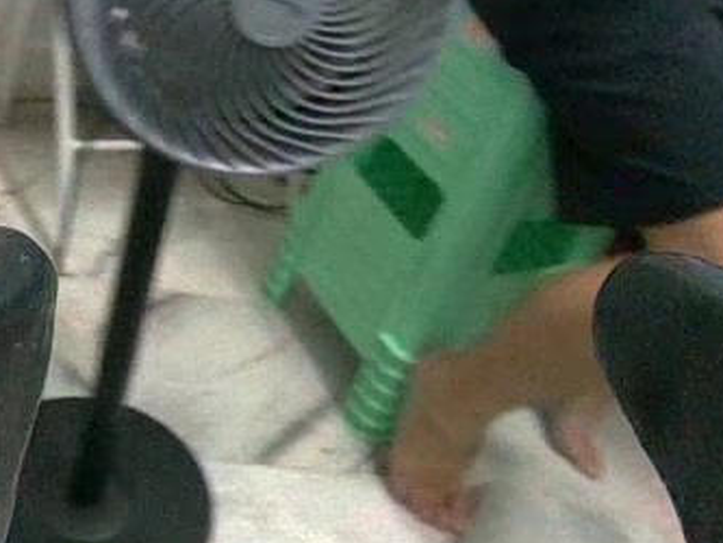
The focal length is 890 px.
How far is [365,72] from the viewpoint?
1.964ft

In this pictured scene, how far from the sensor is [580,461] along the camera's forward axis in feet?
4.39

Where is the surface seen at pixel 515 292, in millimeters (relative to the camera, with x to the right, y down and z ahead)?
(194, 25, 1160)

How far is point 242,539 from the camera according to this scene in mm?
1041

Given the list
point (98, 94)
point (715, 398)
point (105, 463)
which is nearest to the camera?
point (715, 398)

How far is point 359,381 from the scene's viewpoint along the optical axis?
122.8cm

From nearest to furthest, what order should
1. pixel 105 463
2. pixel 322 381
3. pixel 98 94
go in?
pixel 98 94
pixel 105 463
pixel 322 381

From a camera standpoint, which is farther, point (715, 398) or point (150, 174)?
point (150, 174)

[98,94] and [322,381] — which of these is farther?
[322,381]

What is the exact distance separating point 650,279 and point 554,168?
89.7 cm

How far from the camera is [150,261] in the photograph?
781mm

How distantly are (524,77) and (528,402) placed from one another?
0.36 m

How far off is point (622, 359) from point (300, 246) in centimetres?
121.1

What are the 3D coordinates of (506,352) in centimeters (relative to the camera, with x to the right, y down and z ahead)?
(15.6, 8.8, 99.3)

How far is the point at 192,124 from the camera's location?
0.57 m

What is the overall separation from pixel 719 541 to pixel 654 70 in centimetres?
83.7

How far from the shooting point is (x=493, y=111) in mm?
1034

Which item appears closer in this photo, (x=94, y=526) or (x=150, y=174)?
(x=150, y=174)

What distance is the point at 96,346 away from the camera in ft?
3.88

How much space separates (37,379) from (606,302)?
2.59 inches

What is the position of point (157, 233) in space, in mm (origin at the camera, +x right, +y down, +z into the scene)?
(-179, -33, 765)

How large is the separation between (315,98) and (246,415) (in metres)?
0.68

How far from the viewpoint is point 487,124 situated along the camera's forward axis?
1044mm
